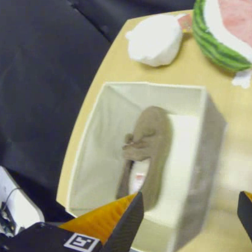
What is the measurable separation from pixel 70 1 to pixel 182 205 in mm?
1002

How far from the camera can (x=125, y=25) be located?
0.728 meters

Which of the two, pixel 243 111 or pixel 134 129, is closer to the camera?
pixel 243 111

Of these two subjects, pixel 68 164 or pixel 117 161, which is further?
pixel 68 164

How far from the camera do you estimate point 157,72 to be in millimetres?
508

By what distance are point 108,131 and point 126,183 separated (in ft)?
0.469

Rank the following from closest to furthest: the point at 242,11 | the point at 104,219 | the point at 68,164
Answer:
the point at 104,219 < the point at 242,11 < the point at 68,164

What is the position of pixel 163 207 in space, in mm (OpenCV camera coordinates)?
(65, 197, 371)

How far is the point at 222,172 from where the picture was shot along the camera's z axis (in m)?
0.327

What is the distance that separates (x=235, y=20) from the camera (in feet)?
0.934

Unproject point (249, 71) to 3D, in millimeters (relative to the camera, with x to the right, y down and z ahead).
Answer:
(263, -137, 347)

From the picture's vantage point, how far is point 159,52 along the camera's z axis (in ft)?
1.412

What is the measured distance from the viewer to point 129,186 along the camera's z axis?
0.424 m

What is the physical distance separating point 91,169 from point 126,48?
489 millimetres

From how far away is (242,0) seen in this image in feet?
0.965

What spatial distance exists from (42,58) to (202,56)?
0.741m

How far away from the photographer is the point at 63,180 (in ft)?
2.018

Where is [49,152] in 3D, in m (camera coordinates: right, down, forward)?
(-0.455, 0.174, 1.063)

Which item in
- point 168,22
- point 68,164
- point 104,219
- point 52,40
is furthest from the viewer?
point 52,40

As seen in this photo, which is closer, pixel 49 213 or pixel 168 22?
pixel 168 22

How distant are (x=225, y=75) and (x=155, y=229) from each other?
411 millimetres

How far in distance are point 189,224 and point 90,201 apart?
0.198 meters

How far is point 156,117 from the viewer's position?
0.394m
